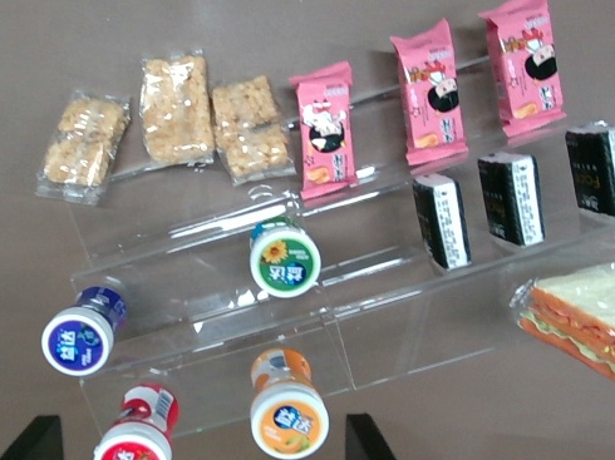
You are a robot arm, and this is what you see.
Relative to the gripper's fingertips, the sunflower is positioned 0.036m right, 0.024m up and 0.230m forward.
